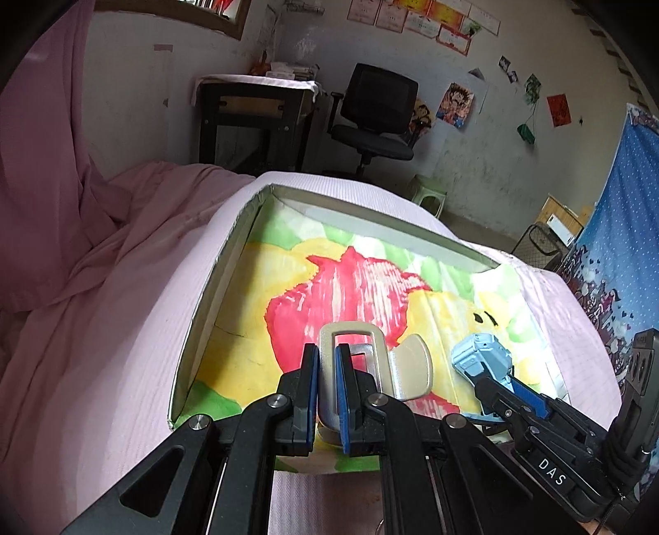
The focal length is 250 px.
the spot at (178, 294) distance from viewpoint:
20.0 centimeters
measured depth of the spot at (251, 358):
14.6 centimeters
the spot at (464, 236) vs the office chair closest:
the office chair
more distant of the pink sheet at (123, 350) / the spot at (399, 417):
the pink sheet at (123, 350)
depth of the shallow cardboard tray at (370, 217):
28.9 centimeters
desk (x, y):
(255, 119)
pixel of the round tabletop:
can't see any round tabletop
